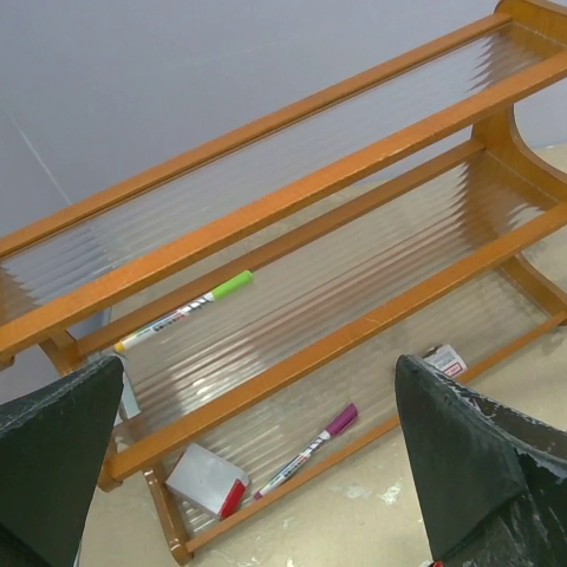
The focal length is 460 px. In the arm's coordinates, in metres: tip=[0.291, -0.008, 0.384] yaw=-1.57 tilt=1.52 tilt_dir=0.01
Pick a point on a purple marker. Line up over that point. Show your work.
Purple marker: at (346, 416)
Where the gripper would land: (337, 559)
Gap right in the picture ≈ 0.021 m
Gap up in the picture ≈ 0.133 m
Picture right, in the arm's axes = (cos(yaw), sin(yaw)) = (cos(-1.57), sin(-1.57)) = (0.001, -1.000)
Picture up, in the arm's axes = (-sin(yaw), cos(yaw)) = (1.000, 0.001)
Move = gap right × picture right + gap up × picture up = 0.021 × (0.001, -1.000) + 0.133 × (1.000, 0.001) = (0.133, -0.021) m
Target = tip + move = (0.291, -0.008) + (0.133, -0.021) = (0.424, -0.029) m
Distance to move = √(0.133² + (-0.021)²) = 0.135 m
Lined up to begin with (within 0.02 m)? 0.135 ≥ 0.02, so no
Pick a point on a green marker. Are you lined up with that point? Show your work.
Green marker: at (245, 278)
Where the gripper would land: (337, 559)
Gap right in the picture ≈ -0.059 m
Gap up in the picture ≈ 0.210 m
Picture right, in the arm's axes = (cos(yaw), sin(yaw)) = (cos(-1.57), sin(-1.57)) = (0.001, -1.000)
Picture up, in the arm's axes = (-sin(yaw), cos(yaw)) = (1.000, 0.001)
Move = gap right × picture right + gap up × picture up = -0.059 × (0.001, -1.000) + 0.210 × (1.000, 0.001) = (0.210, 0.059) m
Target = tip + move = (0.291, -0.008) + (0.210, 0.059) = (0.501, 0.051) m
Distance to move = √(0.210² + 0.059²) = 0.218 m
Lined up (within 0.02 m)? 0.218 ≥ 0.02, so no
